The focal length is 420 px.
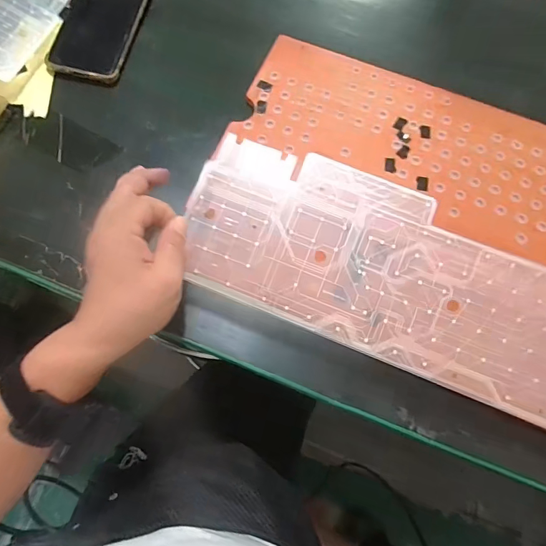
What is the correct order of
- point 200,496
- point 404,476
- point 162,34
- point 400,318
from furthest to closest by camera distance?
point 404,476 → point 162,34 → point 200,496 → point 400,318

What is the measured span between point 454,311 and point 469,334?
2.0 centimetres

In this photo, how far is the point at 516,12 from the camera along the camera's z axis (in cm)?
54.6

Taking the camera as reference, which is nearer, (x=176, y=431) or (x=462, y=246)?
(x=462, y=246)

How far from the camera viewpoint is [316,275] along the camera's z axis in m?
0.330

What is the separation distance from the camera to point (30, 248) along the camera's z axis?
0.356 m

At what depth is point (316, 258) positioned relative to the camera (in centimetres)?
33.1

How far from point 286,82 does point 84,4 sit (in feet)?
0.758

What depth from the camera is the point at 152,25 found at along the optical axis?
1.450ft

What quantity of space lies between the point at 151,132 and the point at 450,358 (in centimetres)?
33.2

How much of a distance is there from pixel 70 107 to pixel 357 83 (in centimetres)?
29.0

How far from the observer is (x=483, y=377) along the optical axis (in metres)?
0.322

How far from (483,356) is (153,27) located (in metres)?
0.449

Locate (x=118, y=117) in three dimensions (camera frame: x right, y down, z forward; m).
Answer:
(-0.154, -0.156, 0.405)

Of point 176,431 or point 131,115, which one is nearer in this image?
point 131,115

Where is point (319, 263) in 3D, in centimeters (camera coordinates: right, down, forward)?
(3.5, -0.8, 33.1)

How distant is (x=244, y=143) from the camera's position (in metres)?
0.338

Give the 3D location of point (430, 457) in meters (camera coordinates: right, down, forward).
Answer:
(0.384, 0.456, 1.071)

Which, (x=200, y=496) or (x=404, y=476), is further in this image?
(x=404, y=476)

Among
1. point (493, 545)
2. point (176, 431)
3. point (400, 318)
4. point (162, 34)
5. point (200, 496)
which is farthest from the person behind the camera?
point (493, 545)

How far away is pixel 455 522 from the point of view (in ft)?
3.115

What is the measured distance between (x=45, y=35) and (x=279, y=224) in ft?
1.060

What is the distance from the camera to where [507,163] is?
40.9 cm
